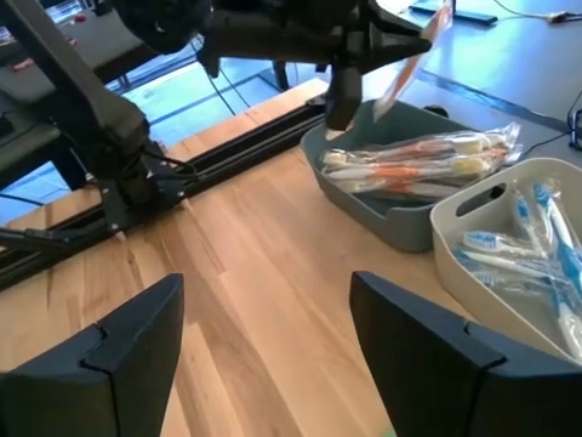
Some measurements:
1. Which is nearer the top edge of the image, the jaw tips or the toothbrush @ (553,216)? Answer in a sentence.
The toothbrush @ (553,216) is closer to the top edge than the jaw tips.
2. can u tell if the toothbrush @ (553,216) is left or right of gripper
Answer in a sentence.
With respect to the fingers, the toothbrush @ (553,216) is located on the right.
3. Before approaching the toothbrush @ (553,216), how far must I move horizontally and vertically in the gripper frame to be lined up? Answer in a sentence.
The gripper should go 0.261 m to the right and 0.060 m down.
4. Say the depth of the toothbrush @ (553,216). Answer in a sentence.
The distance between the camera and the toothbrush @ (553,216) comes out to 0.333 m.
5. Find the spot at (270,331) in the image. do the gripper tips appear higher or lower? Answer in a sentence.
The gripper tips are higher in the image.
